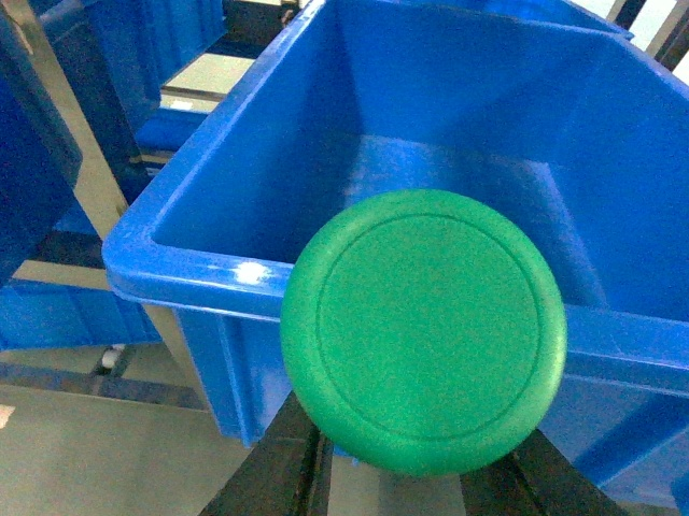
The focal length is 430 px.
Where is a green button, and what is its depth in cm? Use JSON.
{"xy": [424, 332], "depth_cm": 6.3}
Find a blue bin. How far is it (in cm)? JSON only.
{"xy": [592, 110], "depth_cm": 51.0}
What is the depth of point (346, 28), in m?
0.515
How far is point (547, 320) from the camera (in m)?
0.063
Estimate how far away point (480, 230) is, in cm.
6.6
